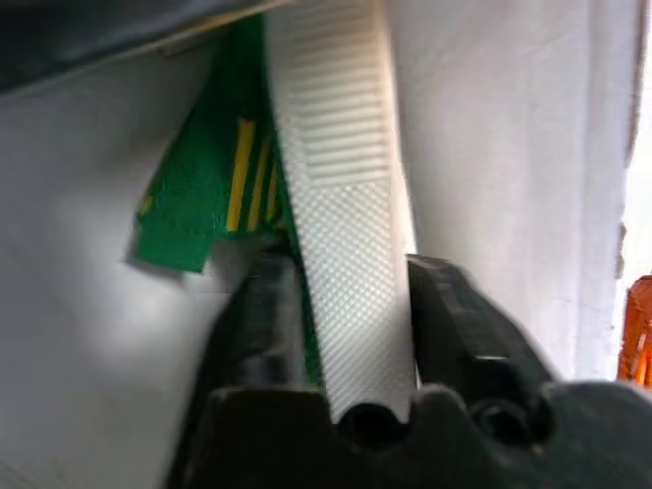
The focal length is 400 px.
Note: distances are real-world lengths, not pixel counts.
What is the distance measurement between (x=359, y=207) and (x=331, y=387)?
0.040 m

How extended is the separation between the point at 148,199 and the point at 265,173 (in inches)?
1.08

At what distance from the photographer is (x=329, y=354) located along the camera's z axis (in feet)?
0.279

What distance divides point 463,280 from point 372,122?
0.113 ft

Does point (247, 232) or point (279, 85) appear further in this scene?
point (247, 232)

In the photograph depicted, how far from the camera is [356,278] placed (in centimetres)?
8.0

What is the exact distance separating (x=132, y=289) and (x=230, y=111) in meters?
0.048

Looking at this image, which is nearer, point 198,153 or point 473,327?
point 473,327

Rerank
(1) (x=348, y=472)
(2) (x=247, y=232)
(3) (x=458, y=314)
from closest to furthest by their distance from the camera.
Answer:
(1) (x=348, y=472)
(3) (x=458, y=314)
(2) (x=247, y=232)

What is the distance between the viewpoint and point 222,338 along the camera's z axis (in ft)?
0.215

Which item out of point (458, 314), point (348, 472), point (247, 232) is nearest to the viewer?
point (348, 472)

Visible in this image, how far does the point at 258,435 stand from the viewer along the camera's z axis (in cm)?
5.1

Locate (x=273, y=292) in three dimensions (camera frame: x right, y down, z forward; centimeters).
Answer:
(-0.8, 0.9, 7.1)

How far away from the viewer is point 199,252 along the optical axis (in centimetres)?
9.7

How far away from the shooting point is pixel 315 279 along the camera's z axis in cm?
8.1

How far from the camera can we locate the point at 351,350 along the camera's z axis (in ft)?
0.275

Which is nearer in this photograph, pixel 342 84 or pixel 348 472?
pixel 348 472

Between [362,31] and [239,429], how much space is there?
0.064 metres

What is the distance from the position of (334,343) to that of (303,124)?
0.044 metres

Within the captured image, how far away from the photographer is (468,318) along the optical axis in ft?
0.224

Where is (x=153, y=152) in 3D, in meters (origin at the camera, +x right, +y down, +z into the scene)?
(-0.038, -0.021, 0.090)

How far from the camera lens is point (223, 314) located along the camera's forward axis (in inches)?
2.74

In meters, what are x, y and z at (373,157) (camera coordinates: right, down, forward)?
(0.010, -0.016, 0.075)
